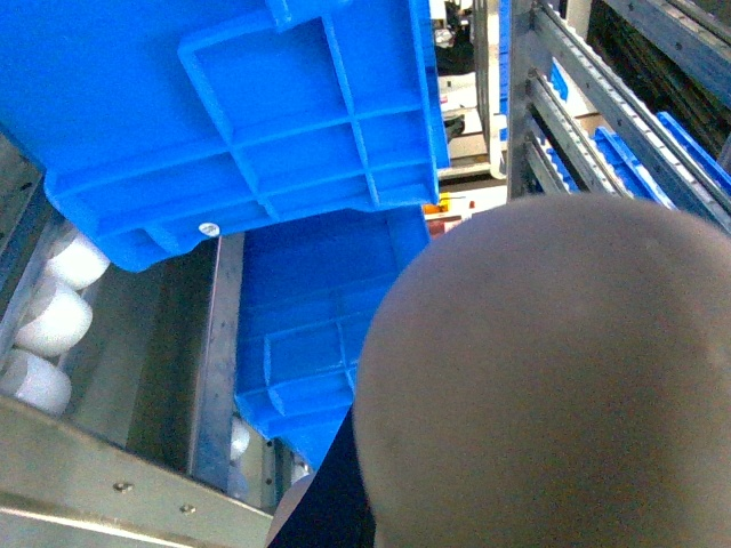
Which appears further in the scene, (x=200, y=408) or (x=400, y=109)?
(x=200, y=408)

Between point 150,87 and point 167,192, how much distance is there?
0.150 ft

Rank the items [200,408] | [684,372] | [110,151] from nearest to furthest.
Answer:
[684,372]
[110,151]
[200,408]

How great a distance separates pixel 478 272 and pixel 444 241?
0.040 ft

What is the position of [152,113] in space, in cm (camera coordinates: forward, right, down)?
(17.1, -8.4, -6.4)

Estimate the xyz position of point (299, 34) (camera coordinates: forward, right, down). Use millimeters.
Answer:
(160, -27, -88)

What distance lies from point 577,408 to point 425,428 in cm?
2.0

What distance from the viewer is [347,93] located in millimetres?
164

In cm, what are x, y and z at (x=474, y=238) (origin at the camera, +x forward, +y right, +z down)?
(7.4, 1.6, -0.7)

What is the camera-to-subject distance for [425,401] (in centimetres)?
6.5

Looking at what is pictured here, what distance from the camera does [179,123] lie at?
175mm

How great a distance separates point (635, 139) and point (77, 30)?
2.193ft

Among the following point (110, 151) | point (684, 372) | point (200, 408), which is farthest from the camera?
point (200, 408)

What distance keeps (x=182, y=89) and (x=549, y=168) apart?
945mm

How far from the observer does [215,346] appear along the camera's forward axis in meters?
0.25

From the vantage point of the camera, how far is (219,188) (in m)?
0.20

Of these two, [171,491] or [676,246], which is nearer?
[676,246]

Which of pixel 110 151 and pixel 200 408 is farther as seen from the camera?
pixel 200 408

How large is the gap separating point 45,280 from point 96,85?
9.2 cm

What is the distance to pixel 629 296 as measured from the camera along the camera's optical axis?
5.9 centimetres

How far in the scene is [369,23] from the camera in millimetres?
161

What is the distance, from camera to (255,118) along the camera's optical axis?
0.18 m

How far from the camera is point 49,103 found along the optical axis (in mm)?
165
